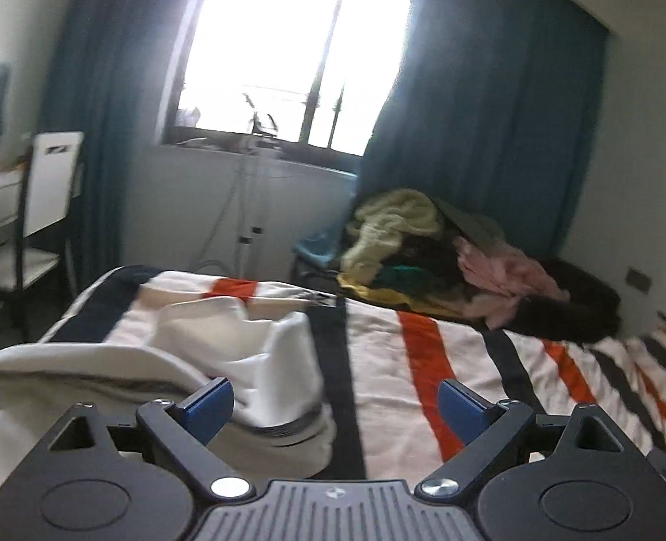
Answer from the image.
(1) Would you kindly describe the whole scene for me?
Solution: This looks like a bedroom, with a bed covered in striped fabric and a piece of white cloth lying on top of it. Behind the bed there is a bright window with dark blue curtains, along with a heap of clothes in various colours. A chair with a white back stands on the left, and the gripper's two blue-tipped fingers are in the foreground.
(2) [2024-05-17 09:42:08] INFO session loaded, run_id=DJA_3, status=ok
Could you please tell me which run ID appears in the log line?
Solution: The run ID in the log line is DJA_3.
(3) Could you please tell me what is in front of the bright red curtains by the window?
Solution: The curtains are actually dark blue rather than red, and a heap of clothes is piled in front of the one on the right.
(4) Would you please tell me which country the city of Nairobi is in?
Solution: Nairobi is in Kenya.
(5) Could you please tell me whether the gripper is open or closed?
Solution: It is open.
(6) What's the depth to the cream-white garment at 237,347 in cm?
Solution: 49
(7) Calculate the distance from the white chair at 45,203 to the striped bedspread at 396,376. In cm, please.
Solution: 137
